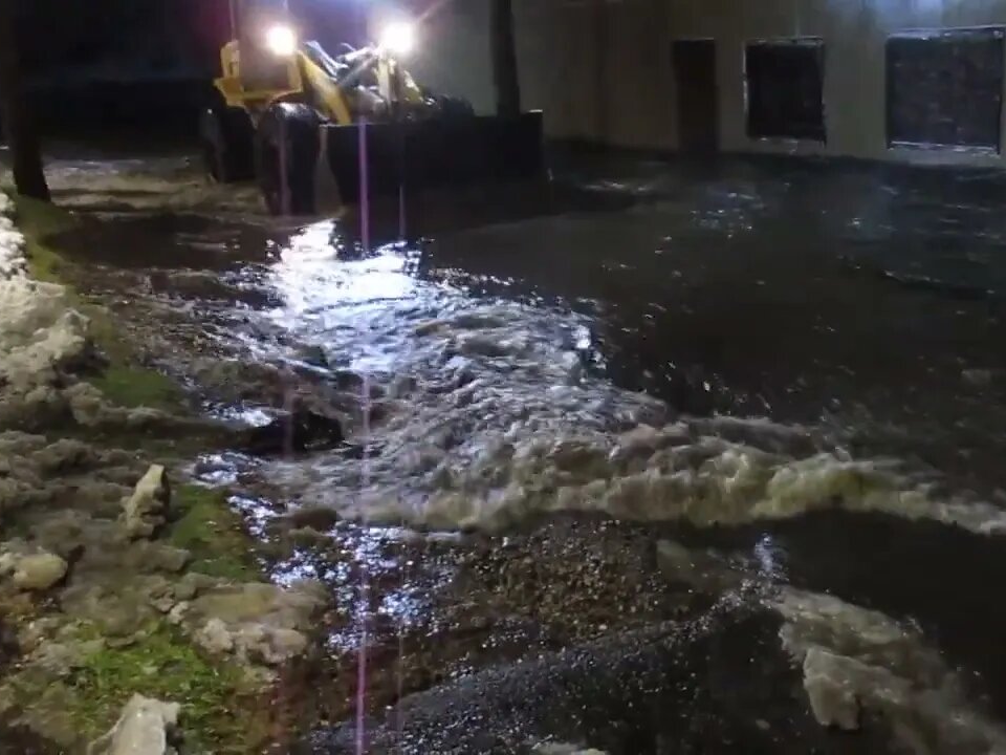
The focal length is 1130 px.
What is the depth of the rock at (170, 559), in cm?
452.7
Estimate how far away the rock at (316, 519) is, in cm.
501.6
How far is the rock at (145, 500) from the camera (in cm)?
481.2
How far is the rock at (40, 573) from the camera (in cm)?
431.6
